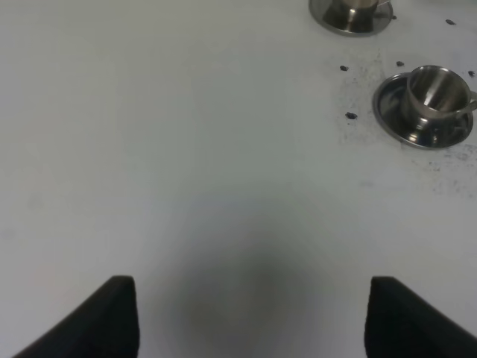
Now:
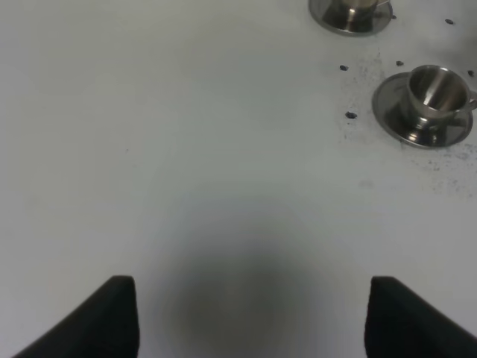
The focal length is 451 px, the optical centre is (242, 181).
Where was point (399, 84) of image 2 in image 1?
[400, 85]
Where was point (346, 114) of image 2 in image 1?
[347, 114]
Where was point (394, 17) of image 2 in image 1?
[394, 17]
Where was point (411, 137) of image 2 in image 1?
[411, 138]
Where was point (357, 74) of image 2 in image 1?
[357, 74]
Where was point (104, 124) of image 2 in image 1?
[104, 124]
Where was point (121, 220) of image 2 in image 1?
[120, 221]
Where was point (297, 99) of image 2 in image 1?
[297, 100]
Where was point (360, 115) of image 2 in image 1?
[360, 116]
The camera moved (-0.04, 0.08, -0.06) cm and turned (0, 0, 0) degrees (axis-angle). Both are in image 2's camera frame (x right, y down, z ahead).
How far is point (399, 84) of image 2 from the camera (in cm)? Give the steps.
Match in image 1: (400, 85)
Lens distortion: small
Without the rotation = (400, 85) rotated by (0, 0, 0) degrees = (400, 85)
Parallax in x = 400 - 399 = 1 px, too small to triangulate
Depth ~ 44.5 cm
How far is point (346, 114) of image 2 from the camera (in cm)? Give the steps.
Match in image 1: (347, 114)
Lens distortion: small
Without the rotation = (347, 114) rotated by (0, 0, 0) degrees = (347, 114)
Parallax in x = 347 - 346 = 1 px, too small to triangulate
Depth ~ 43.9 cm
